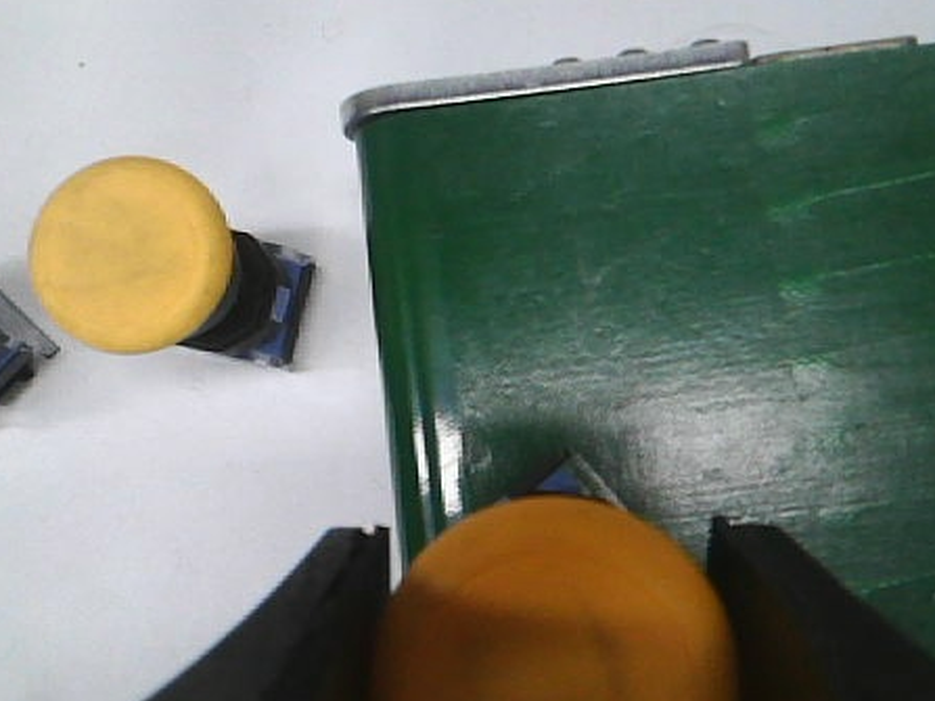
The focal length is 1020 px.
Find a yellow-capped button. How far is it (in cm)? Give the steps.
Position in the image: (132, 237)
Edges: (30, 255), (233, 255)
Size in pixels = 233 - 30 = 203 px
True size ≈ 3.8 cm
Depth = focal length · true size / size in pixels = 1020 · 3.8 / 203 = 19.1 cm
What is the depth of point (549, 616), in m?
0.10
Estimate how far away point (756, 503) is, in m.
0.19
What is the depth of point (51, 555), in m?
0.26
